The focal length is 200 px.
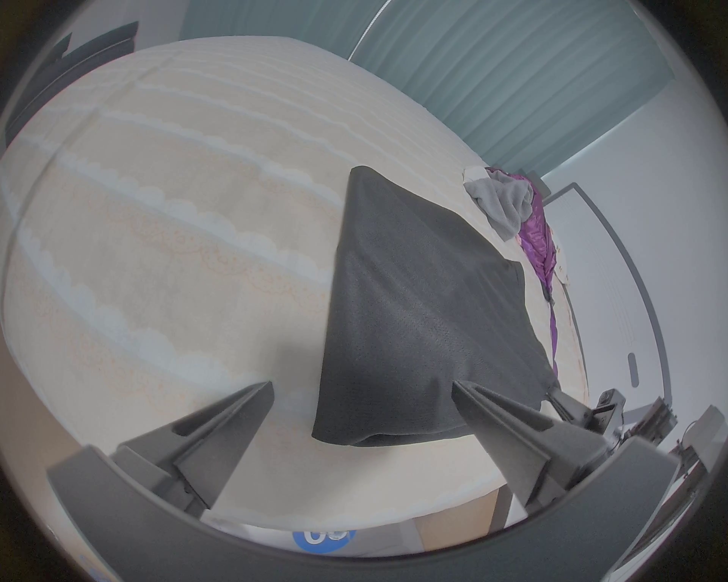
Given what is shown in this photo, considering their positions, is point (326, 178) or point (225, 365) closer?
point (225, 365)

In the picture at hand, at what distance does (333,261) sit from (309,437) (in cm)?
10.7

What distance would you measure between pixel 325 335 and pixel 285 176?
131 millimetres

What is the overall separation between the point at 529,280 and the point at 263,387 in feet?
1.85

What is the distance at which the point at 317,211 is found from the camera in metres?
0.14

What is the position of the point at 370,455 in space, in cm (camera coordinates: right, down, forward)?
(0.4, 9.5, 9.3)

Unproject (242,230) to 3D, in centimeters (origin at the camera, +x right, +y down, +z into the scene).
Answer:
(-7.5, -3.8, 10.9)

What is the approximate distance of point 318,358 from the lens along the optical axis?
0.10m

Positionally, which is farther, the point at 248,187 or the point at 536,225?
the point at 536,225

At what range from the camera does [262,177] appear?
5.10 inches

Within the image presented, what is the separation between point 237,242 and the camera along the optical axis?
4.11 inches

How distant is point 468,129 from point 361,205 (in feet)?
5.35

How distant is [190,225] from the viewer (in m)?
0.09

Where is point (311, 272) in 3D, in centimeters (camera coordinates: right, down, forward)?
(-3.2, -1.1, 12.2)

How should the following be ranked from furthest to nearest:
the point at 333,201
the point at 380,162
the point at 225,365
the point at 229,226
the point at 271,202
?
the point at 380,162
the point at 333,201
the point at 271,202
the point at 229,226
the point at 225,365

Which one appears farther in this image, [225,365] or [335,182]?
[335,182]

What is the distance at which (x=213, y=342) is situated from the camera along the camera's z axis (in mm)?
80

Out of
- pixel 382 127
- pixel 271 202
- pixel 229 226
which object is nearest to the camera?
pixel 229 226

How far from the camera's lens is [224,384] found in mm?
75

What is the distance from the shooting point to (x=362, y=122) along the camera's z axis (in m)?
0.26

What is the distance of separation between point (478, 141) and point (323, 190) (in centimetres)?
169.7

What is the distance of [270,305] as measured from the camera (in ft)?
0.33

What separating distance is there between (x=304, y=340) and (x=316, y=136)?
215 mm
